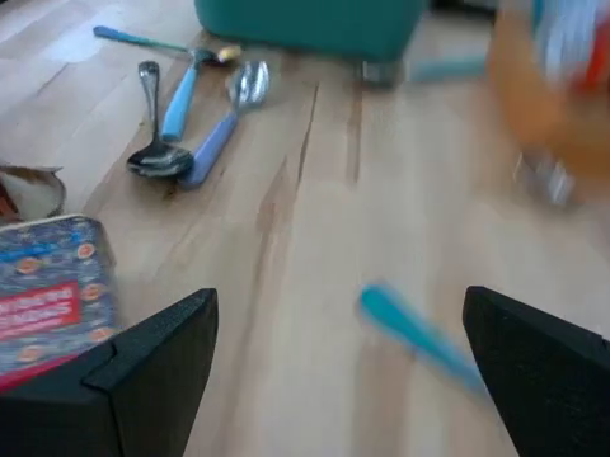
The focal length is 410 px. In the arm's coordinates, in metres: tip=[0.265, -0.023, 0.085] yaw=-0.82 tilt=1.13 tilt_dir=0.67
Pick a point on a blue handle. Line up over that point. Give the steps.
Blue handle: pixel (209, 151)
Spot straight below the gripper: (293, 436)
Offset right in the image ~ -0.068 m
Offset up in the image ~ 0.193 m
Image right, in the arm's axes = (cos(yaw), sin(yaw)) = (cos(-0.82), sin(-0.82)) = (0.682, -0.731)
Image up, in the arm's axes = (-sin(yaw), cos(yaw)) = (0.731, 0.682)
Move = offset right * image right + offset up * image up = -0.068 * (0.682, -0.731) + 0.193 * (0.731, 0.682) = (0.095, 0.181) m
Target = tip + move = (0.265, -0.023) + (0.095, 0.181) = (0.360, 0.158) m
Distance to move = sqrt(0.095**2 + 0.181**2) = 0.204 m
Lined up before moving (within 0.02 m)? 0.204 >= 0.02, so no
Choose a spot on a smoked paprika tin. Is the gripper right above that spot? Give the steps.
Smoked paprika tin: pixel (26, 311)
Spot straight below the gripper: (293, 436)
Offset right in the image ~ -0.111 m
Offset up in the image ~ 0.027 m
Image right, in the arm's axes = (cos(yaw), sin(yaw)) = (cos(-0.82), sin(-0.82)) = (0.682, -0.731)
Image up, in the arm's axes = (-sin(yaw), cos(yaw)) = (0.731, 0.682)
Move = offset right * image right + offset up * image up = -0.111 * (0.682, -0.731) + 0.027 * (0.731, 0.682) = (-0.056, 0.100) m
Target = tip + move = (0.265, -0.023) + (-0.056, 0.100) = (0.209, 0.077) m
Distance to move = sqrt((-0.056)**2 + 0.100**2) = 0.115 m
Lined up (within 0.02 m)? 0.115 >= 0.02, so no
